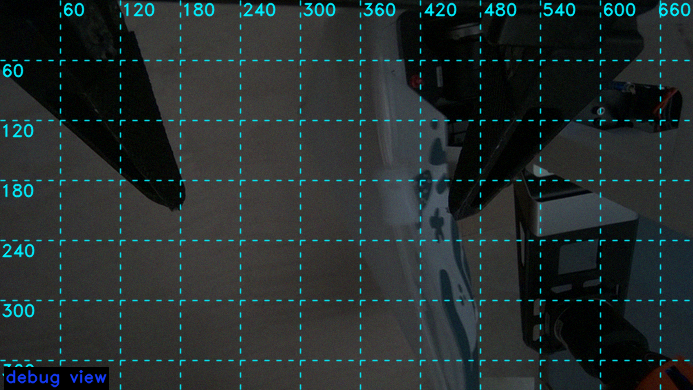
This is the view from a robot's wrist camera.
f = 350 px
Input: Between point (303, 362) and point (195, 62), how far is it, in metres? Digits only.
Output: 0.253
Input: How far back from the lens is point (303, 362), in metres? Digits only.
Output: 0.306
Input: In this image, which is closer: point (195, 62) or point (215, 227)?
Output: point (195, 62)
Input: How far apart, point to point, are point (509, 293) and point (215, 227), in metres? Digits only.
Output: 1.374
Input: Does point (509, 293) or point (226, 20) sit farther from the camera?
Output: point (509, 293)
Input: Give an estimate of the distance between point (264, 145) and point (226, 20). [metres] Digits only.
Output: 0.073
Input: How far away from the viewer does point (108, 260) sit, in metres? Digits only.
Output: 0.249
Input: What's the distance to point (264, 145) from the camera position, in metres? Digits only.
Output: 0.221
